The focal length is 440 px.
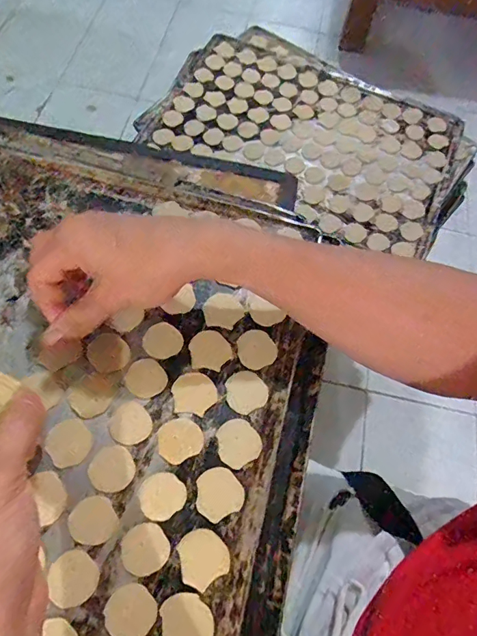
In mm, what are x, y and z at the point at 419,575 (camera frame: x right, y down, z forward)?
(133, 190, 326)

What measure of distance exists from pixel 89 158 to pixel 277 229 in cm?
19.2

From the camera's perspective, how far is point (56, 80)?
5.953ft

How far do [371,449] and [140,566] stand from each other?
1.091 meters

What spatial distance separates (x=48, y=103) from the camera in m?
1.778

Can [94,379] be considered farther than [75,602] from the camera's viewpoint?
Yes

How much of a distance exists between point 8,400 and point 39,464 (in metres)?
0.072

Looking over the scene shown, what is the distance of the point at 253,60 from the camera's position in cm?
76.1

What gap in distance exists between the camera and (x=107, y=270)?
283 mm

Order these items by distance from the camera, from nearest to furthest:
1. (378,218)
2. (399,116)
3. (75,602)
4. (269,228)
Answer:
1. (75,602)
2. (269,228)
3. (378,218)
4. (399,116)

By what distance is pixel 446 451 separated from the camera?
3.919 feet

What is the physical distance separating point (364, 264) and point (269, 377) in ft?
0.371

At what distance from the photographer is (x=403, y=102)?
73.4 cm

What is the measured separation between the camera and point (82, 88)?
176.1cm

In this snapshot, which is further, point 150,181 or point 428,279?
point 150,181

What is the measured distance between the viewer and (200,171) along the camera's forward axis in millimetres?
452

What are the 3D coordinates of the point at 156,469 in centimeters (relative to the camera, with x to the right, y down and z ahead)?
(-5.7, 10.7, 31.2)

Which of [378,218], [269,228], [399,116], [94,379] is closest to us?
[94,379]

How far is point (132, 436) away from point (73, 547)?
0.078m

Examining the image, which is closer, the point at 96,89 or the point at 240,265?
the point at 240,265

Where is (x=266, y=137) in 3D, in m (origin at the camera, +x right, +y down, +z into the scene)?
(0.045, -0.285, 0.690)

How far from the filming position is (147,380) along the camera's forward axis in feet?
1.113

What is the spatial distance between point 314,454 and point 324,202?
2.825 ft
